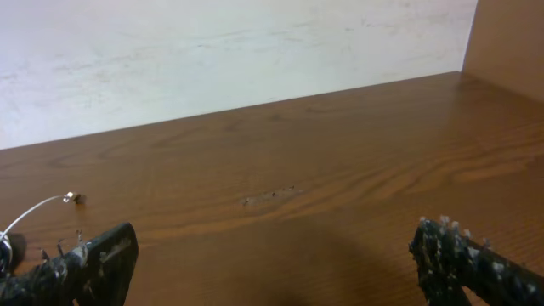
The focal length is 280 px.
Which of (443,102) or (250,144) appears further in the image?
(443,102)

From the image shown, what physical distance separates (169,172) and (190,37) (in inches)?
10.18

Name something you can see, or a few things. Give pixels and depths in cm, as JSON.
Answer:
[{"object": "small scuff", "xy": [270, 195], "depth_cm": 35.9}]

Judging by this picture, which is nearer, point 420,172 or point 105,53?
point 420,172

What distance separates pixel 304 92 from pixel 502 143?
0.353 m

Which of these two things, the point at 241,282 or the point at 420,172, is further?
the point at 420,172

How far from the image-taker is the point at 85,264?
0.239 ft

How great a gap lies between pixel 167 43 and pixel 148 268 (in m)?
0.398

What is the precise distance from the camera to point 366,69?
596 millimetres

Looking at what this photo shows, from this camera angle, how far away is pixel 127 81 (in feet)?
1.755

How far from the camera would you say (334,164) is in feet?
1.307

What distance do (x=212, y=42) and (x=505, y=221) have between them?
1.670 feet

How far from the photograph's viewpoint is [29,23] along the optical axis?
1.527 ft

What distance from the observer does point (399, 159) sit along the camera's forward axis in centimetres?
38.9

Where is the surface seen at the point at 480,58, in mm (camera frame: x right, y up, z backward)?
(444, 197, -574)

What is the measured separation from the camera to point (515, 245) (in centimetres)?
25.8

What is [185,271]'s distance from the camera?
0.920 feet

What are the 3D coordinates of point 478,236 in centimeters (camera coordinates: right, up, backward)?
(20.7, -8.4, -27.1)
